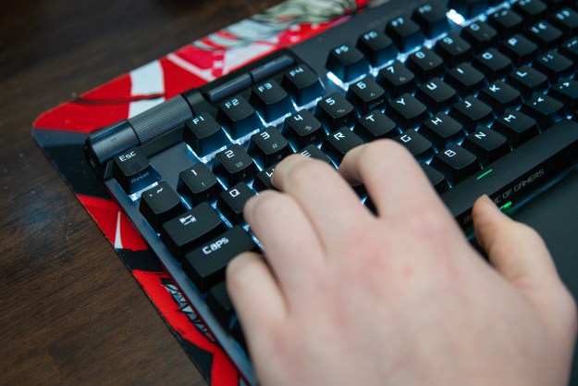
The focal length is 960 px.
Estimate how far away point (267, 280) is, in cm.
36.5
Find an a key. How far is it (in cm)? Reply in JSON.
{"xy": [215, 257], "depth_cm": 38.8}
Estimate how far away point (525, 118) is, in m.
0.439
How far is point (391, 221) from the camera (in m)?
0.362
